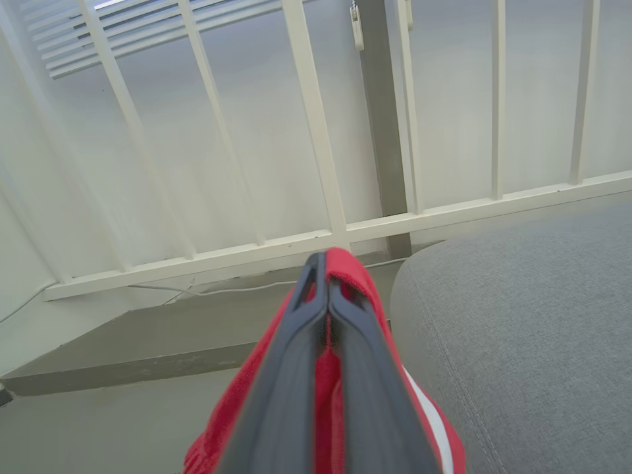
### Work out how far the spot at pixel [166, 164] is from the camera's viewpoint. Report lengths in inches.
The depth is 38.5 in.

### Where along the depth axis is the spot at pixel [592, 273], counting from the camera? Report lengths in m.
Close to 0.328 m.

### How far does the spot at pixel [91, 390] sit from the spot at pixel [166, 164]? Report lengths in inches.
~26.0 in

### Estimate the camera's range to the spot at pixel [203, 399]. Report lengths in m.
The depth is 0.742 m.

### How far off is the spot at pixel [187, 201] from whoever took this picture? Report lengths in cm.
Around 102.9 cm.

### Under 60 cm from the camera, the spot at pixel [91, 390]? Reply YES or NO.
NO

